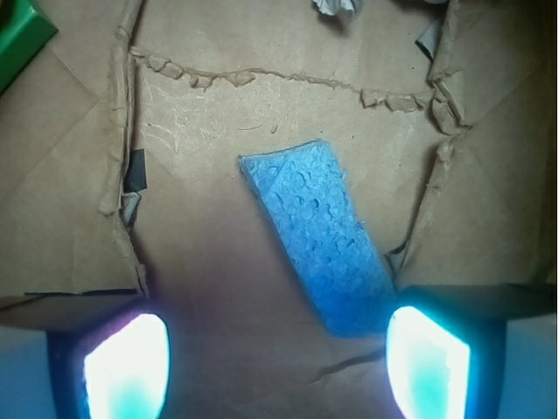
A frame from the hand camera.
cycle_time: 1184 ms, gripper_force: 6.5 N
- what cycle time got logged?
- 1184 ms
- Checking: how far is pixel [195, 64] from my camera right now?
- It's roughly 3.7 inches from the lens.
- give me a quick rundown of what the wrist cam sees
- A blue, sponge-like rectangular piece lies at an angle on creased, torn brown cardboard. Two brightly glowing gripper fingers show at the bottom left and right. Part of a green object is at the top left, and there's a crumpled whitish scrap at the top edge.
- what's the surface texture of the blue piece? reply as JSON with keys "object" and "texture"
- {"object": "blue piece", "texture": "porous, covered in small pits"}
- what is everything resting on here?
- It's all on worn brown cardboard with torn, creased edges.
- distance camera the flat rectangular light-blue sponge located at [319, 234]
- Its depth is about 3.4 inches.
